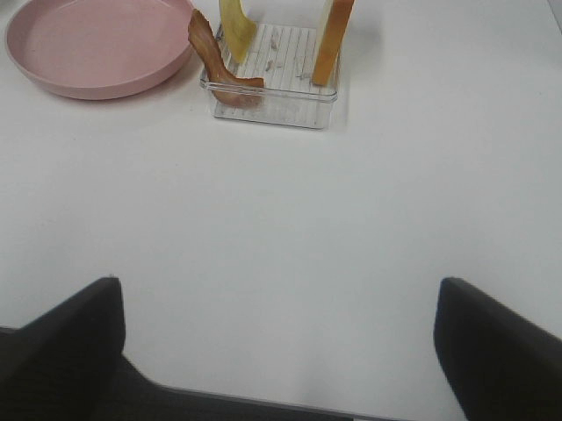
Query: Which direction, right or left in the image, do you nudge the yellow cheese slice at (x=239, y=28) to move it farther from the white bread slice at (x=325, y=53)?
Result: left
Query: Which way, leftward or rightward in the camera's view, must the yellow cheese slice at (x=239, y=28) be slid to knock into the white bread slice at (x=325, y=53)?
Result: rightward
